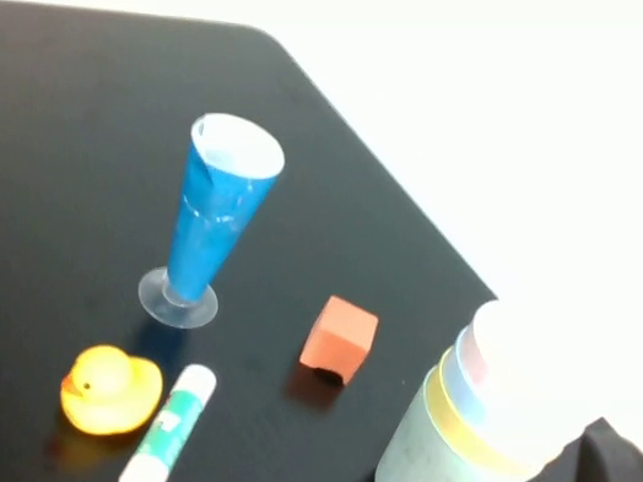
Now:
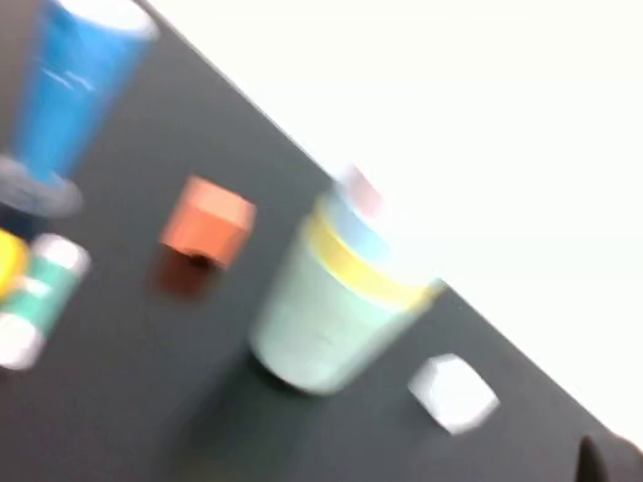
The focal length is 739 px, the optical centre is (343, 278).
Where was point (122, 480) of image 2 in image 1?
out of view
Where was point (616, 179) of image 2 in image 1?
out of view
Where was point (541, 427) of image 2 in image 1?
out of view
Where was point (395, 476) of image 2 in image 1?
out of view
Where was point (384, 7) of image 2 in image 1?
[590, 159]
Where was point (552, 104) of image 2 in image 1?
out of view
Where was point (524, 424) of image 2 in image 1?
out of view
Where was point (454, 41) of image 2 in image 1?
out of view
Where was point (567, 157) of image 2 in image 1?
out of view
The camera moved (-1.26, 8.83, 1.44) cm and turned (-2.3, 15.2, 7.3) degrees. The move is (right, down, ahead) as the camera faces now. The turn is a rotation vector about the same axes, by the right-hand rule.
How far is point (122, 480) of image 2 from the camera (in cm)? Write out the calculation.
In image 1: out of view, so can't triangulate
Estimated depth ≈ 29.9 cm
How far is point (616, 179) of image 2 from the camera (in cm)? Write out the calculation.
In image 1: out of view, so can't triangulate
Estimated depth ≈ 57.0 cm
